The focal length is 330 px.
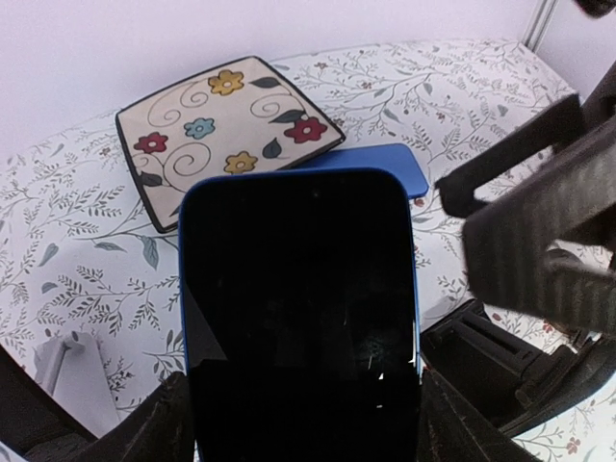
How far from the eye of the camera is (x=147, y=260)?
10.92 inches

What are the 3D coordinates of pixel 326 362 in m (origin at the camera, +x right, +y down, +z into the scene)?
(0.006, 0.039, 0.089)

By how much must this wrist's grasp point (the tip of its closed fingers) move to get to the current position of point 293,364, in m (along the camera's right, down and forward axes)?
(-0.004, -0.012, -0.004)

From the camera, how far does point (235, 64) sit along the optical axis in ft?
1.328

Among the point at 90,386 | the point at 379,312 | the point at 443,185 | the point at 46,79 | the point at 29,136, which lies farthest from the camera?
the point at 29,136

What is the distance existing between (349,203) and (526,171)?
0.362m

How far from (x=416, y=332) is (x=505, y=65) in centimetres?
60.0

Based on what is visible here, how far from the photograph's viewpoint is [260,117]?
357 mm

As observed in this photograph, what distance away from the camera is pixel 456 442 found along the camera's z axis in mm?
65

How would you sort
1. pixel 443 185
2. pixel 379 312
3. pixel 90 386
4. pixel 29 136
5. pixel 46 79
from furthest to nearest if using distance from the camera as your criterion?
pixel 29 136, pixel 46 79, pixel 90 386, pixel 443 185, pixel 379 312

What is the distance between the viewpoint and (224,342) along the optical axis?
3.56 inches

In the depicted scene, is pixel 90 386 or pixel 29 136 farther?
pixel 29 136

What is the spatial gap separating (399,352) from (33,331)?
13.19 inches

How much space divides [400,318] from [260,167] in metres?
0.252

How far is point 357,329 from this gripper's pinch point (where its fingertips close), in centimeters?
2.7

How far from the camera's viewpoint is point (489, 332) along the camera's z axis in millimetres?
202

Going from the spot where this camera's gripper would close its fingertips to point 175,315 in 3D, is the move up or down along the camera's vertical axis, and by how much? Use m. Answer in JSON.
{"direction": "down", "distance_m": 0.022}

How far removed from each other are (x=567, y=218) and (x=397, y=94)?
407mm

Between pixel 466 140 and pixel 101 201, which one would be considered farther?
pixel 466 140

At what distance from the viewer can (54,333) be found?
0.236 meters

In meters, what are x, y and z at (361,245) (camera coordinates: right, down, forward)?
(0.016, 0.006, 0.093)

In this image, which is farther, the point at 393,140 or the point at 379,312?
the point at 393,140

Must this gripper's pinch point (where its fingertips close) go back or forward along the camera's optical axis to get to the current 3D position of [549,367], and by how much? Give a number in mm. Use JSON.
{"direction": "forward", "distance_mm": 52}

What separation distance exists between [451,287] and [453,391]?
0.210 m

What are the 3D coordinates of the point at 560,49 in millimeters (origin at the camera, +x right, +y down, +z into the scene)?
(549, -380, 486)

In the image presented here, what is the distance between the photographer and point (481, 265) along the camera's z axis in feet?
0.164

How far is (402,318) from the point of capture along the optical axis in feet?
0.295
